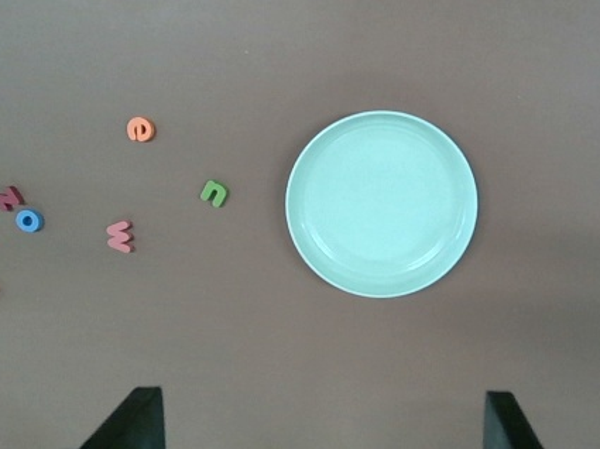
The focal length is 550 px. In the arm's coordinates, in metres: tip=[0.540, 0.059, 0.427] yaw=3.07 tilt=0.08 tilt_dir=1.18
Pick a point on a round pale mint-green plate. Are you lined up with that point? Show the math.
Round pale mint-green plate: pixel (381, 191)
Where the gripper would land: (361, 182)
Offset right in the picture ≈ 0.022 m
Offset up in the picture ≈ -0.009 m
Picture right, in the arm's axes = (cos(yaw), sin(yaw)) = (cos(3.07), sin(3.07)) = (-0.997, 0.072)
Picture up, in the arm's axes = (-sin(yaw), cos(yaw)) = (-0.072, -0.997)
Move = offset right × picture right + offset up × picture up = 0.022 × (-0.997, 0.072) + (-0.009) × (-0.072, -0.997) = (-0.021, 0.011) m
Goal = tip + move = (0.540, 0.059) + (-0.021, 0.011) = (0.519, 0.070) m
Distance to move = √((-0.021)² + 0.011²) = 0.024 m
Lined up (within 0.02 m)? 0.024 ≥ 0.02, so no
